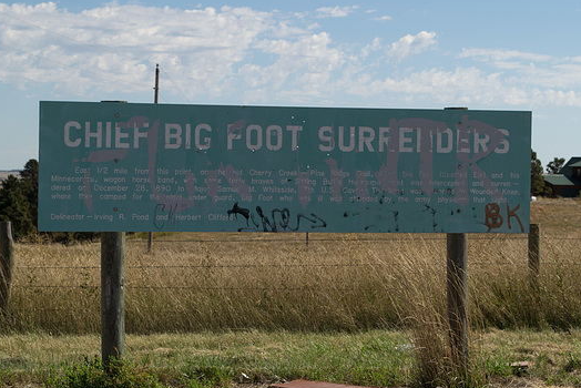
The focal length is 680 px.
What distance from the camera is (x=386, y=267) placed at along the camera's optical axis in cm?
888

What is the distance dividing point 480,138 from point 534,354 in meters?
2.65

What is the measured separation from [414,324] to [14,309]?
17.9 ft

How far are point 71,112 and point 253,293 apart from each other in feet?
14.0

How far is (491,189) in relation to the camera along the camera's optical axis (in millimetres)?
5583

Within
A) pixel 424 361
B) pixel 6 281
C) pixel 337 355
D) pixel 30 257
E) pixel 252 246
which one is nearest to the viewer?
pixel 424 361

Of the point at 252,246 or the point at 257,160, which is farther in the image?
the point at 252,246

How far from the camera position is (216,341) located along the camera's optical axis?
25.2 ft

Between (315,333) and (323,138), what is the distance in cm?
349

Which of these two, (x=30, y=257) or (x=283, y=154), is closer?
(x=283, y=154)

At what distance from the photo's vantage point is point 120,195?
530cm

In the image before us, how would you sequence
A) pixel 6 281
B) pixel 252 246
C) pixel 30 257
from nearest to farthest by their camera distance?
pixel 6 281
pixel 30 257
pixel 252 246

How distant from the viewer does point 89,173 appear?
528 centimetres

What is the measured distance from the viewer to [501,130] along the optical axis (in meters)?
5.61

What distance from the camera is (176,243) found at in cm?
2658

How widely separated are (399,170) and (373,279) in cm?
360

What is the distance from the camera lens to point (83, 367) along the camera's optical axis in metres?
5.19

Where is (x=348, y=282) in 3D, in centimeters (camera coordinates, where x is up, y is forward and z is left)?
(-114, 890, -75)

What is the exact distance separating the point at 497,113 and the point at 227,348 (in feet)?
12.2

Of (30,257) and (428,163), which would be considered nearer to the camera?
(428,163)

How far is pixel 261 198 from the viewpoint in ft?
17.7

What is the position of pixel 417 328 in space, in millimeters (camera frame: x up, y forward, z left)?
(-1036, 5302, -975)

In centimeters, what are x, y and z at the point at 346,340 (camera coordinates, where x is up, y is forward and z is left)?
(-163, 764, -62)
